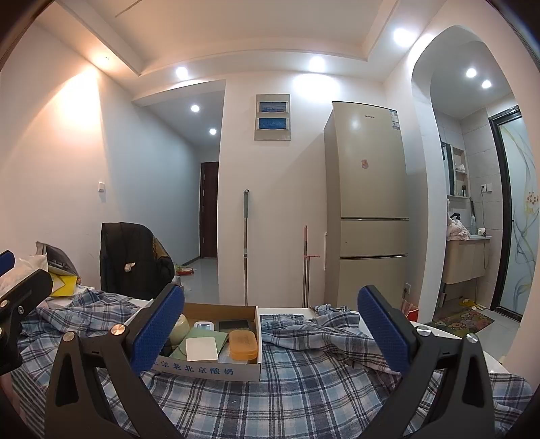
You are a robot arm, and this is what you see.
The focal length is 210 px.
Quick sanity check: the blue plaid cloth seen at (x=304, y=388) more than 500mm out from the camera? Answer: no
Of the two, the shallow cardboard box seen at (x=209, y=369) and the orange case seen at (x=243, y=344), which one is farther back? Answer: the orange case
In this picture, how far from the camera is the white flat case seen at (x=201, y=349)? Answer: roughly 24cm
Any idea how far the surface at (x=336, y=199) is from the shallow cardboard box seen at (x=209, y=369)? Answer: roughly 127cm
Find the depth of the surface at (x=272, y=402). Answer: roughly 19cm
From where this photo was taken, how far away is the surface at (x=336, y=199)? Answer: roughly 131cm
